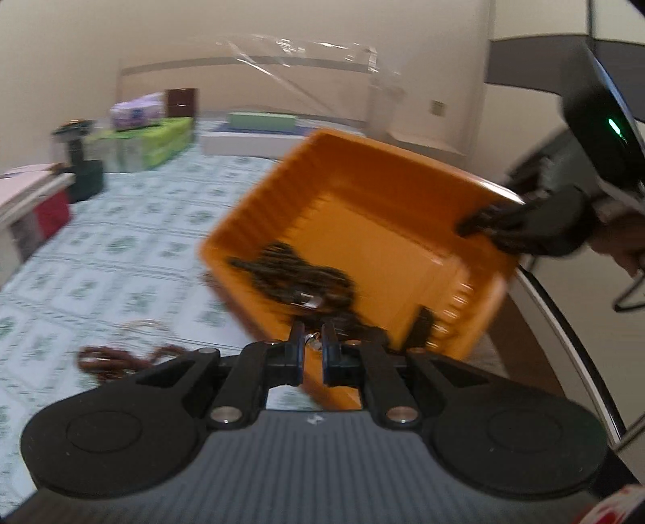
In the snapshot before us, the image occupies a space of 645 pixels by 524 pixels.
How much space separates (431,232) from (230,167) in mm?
487

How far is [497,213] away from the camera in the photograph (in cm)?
20.3

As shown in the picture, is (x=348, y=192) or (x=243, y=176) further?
(x=243, y=176)

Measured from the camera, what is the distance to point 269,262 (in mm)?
306

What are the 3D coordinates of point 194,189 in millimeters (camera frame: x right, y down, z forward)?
(-220, -122, 506)

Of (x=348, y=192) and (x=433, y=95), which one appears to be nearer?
(x=348, y=192)

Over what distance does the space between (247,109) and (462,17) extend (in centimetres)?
142.6

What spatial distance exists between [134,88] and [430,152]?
177.7 centimetres

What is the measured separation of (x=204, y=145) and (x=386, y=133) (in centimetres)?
121.0

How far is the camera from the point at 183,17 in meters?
1.217

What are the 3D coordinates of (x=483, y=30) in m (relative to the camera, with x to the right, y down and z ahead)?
(1.028, -1.388, 1.229)

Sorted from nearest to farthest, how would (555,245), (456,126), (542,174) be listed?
(555,245)
(542,174)
(456,126)

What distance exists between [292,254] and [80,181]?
46.7 centimetres

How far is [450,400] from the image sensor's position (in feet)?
0.201

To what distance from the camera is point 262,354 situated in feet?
0.303

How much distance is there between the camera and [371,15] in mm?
1262

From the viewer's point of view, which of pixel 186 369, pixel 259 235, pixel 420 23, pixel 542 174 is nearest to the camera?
pixel 186 369

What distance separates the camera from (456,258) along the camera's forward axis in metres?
0.258

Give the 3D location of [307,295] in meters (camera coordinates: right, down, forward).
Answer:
(-0.008, 0.034, 0.270)

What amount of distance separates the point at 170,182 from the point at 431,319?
1.678 ft

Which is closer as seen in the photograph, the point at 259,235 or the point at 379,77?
the point at 259,235

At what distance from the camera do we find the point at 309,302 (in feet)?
0.860

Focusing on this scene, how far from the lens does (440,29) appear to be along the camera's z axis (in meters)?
1.276
